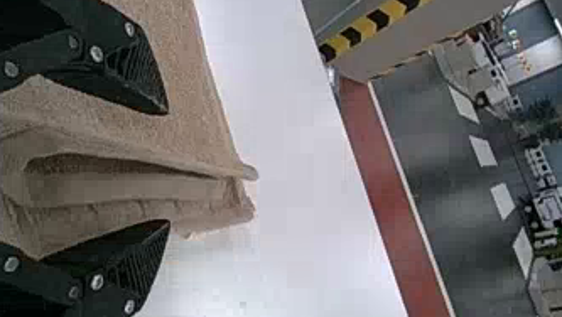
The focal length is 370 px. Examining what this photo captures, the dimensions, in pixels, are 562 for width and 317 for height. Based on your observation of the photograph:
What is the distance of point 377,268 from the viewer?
1.418 ft

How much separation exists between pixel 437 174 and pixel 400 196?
1218 mm

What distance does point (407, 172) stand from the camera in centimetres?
318.1

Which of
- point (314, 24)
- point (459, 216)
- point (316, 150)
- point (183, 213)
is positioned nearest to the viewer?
point (183, 213)

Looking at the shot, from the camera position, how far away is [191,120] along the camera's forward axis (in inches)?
11.26

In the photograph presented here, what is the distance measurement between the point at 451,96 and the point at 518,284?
3.103 metres

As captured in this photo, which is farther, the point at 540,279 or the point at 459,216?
the point at 540,279

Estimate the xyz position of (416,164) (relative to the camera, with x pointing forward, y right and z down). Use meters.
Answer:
(3.419, 1.283, 0.057)

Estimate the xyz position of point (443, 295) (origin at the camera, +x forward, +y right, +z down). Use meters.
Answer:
(2.758, 1.260, 1.071)

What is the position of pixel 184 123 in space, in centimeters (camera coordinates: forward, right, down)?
(27.9, -7.2, -2.6)

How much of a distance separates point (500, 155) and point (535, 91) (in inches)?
183.94

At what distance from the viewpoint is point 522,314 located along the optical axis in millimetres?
4377

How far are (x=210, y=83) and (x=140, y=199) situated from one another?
0.131 metres

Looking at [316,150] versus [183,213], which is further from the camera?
[316,150]

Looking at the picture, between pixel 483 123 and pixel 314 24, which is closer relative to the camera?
pixel 314 24

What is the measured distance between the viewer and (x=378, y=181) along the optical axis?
273.6 cm

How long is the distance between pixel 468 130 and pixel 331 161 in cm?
657.2

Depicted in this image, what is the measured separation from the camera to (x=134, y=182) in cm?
22.0

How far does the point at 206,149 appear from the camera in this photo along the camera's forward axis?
28.5cm

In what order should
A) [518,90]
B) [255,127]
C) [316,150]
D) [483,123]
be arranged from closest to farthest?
[255,127] → [316,150] → [483,123] → [518,90]

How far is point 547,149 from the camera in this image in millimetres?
11112

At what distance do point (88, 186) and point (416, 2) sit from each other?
2180 millimetres

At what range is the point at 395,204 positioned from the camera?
109.42 inches
